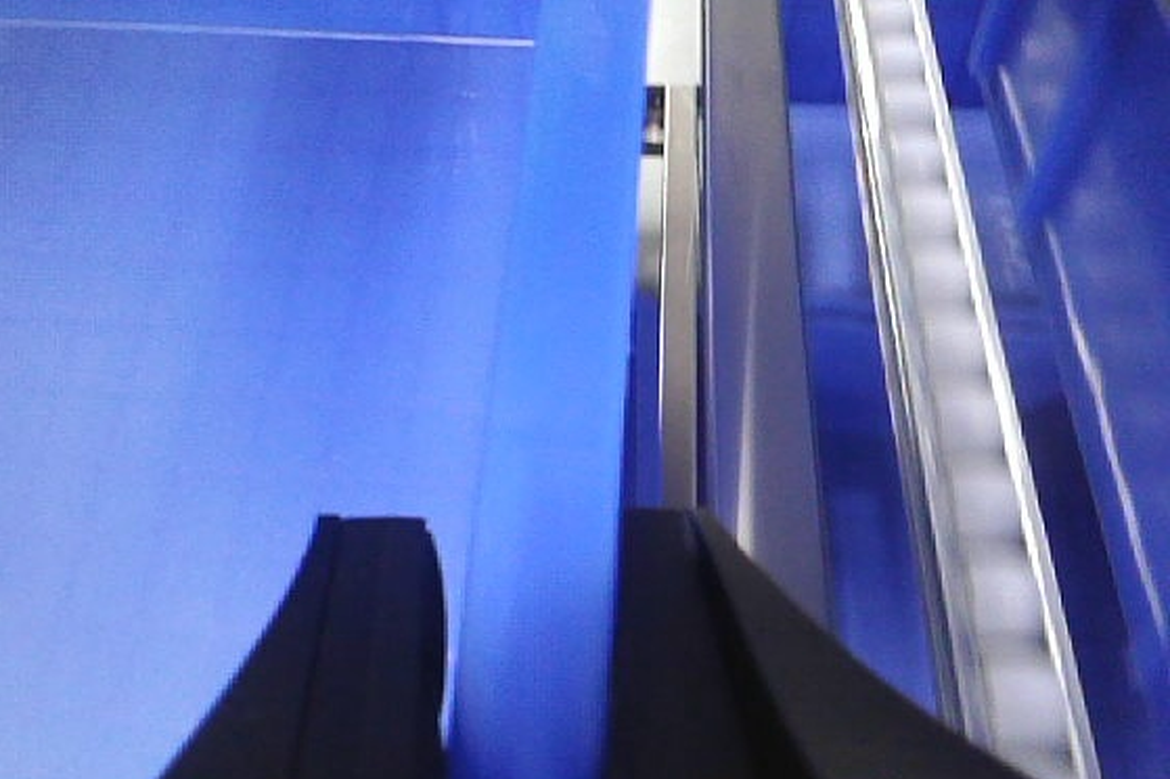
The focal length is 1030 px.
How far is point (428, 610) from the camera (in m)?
0.10
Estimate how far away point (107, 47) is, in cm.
34.7
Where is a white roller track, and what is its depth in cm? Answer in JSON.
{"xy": [1005, 648], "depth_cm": 34.3}
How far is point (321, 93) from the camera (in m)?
0.31
